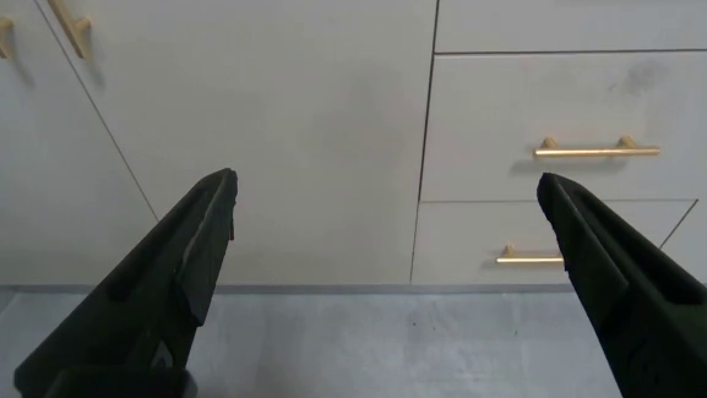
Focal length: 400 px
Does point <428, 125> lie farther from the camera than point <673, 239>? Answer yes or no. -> no
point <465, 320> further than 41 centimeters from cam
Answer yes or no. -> yes
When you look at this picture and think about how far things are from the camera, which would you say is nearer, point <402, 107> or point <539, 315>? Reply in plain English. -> Point <402, 107> is closer to the camera.
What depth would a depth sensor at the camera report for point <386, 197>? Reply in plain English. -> Around 52.9 centimeters.
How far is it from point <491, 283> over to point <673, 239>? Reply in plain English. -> That's roughly 26.7 centimeters.
